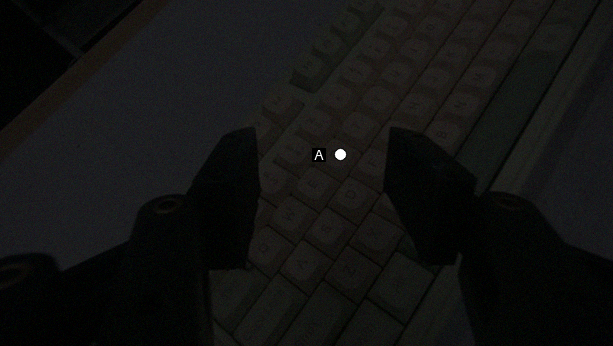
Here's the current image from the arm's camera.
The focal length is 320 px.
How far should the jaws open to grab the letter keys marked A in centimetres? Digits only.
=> 1.7
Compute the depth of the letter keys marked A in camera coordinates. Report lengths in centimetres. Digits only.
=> 15.5
